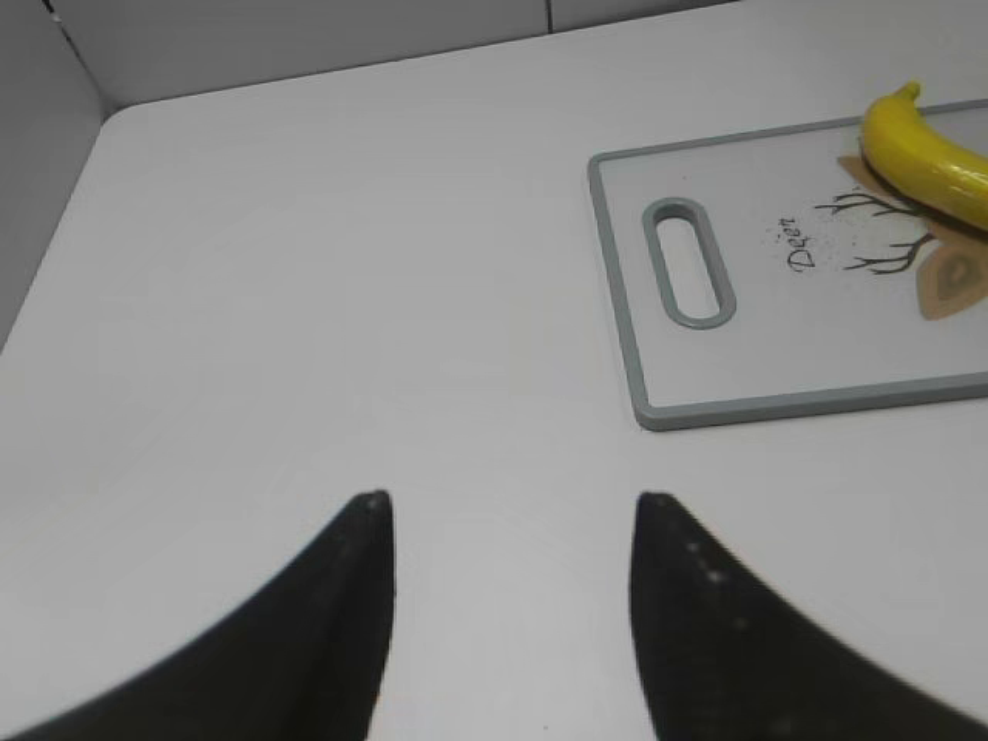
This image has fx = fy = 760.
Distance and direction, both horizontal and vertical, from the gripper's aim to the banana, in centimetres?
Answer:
24.3 right; 1.3 up
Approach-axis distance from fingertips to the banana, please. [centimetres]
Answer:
32.8
